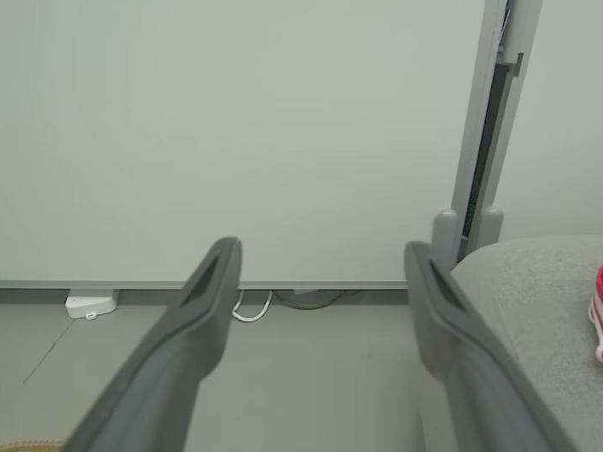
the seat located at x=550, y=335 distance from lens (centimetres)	32
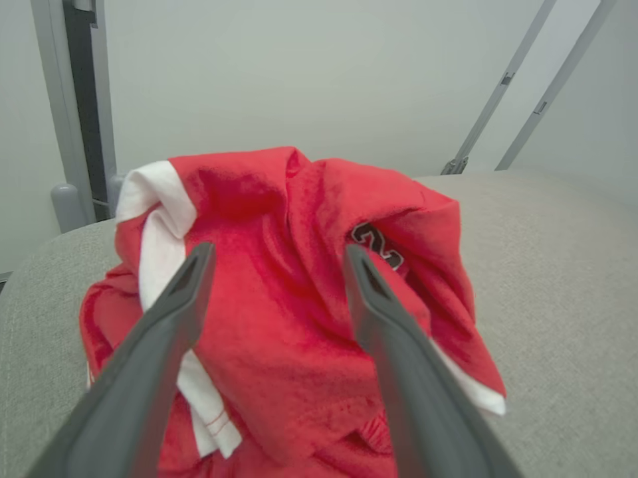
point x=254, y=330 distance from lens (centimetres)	13
